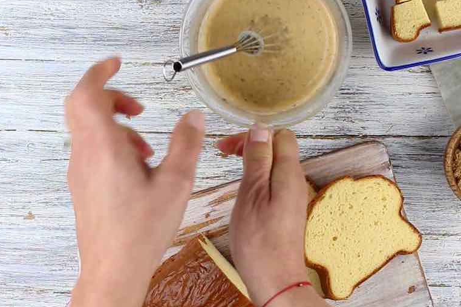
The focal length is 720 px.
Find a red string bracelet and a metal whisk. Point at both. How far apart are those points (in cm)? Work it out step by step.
Red string bracelet: pixel (282, 292), depth: about 59.7 cm
Metal whisk: pixel (241, 45), depth: about 64.1 cm
Offset in the image plane: about 21.3 cm
Depth offset = 64.1 - 59.7 = 4.4 cm
Total distance = sqrt(offset in the image plane^2 + depth offset^2) = sqrt(21.3^2 + 4.4^2) = 21.7 cm
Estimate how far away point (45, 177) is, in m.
0.764
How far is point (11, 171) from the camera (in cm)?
76.4
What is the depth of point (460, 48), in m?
0.735
